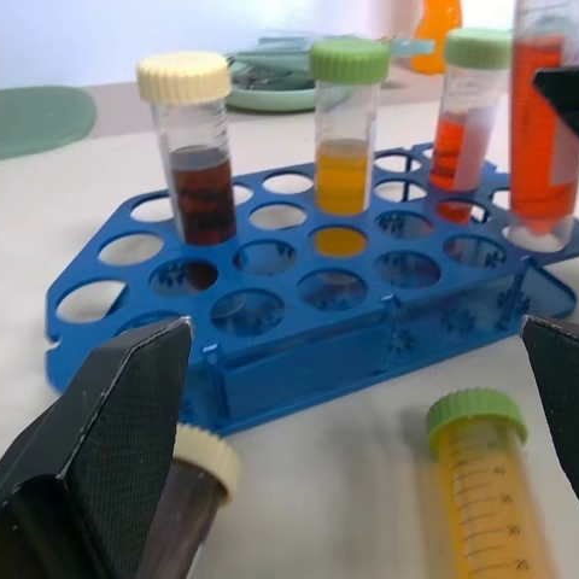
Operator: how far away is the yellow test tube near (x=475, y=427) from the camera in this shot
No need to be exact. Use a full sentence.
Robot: The camera depth at the yellow test tube near (x=475, y=427) is 16 cm.
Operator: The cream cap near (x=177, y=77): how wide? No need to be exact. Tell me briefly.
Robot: The width of the cream cap near (x=177, y=77) is 3 cm.
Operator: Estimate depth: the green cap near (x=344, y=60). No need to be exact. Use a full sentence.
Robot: The green cap near (x=344, y=60) has a depth from the camera of 19 cm.
